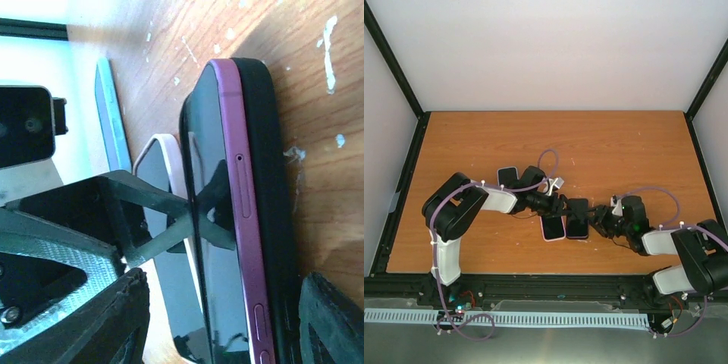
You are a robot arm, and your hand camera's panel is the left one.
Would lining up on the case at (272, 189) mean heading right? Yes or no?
Yes
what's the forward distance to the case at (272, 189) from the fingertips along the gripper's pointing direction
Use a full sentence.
The forward distance from the fingertips along the gripper's pointing direction to the case at (272, 189) is 0.015 m.
